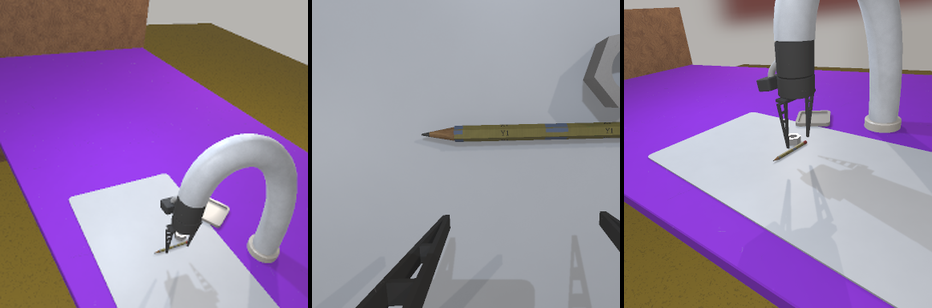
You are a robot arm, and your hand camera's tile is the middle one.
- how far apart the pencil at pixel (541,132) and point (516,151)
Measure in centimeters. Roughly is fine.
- ~2 cm
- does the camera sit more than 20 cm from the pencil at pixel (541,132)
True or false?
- False.
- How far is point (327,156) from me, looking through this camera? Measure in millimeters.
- Around 159 mm.
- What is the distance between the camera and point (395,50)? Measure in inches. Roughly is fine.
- That's 6 in.
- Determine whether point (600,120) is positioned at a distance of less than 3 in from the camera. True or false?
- False.
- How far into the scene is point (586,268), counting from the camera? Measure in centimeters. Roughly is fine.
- Approximately 16 cm.
